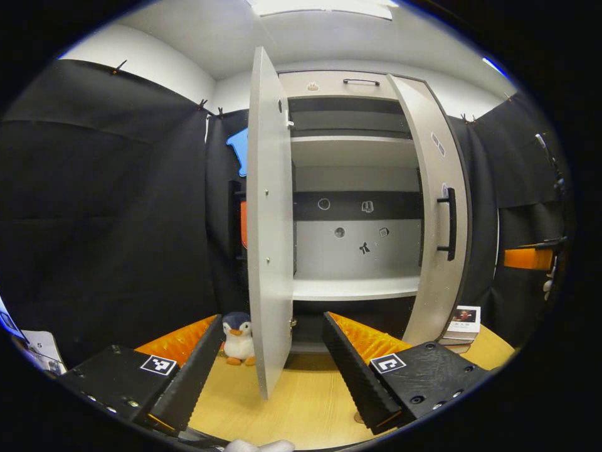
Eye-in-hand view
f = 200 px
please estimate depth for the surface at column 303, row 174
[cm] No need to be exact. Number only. 72
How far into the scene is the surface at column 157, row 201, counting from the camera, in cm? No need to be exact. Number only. 69
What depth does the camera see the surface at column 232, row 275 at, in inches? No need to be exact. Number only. 41
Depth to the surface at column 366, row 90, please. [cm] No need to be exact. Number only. 42
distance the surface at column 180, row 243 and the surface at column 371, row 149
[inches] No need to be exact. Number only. 36
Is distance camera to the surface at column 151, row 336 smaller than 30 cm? no
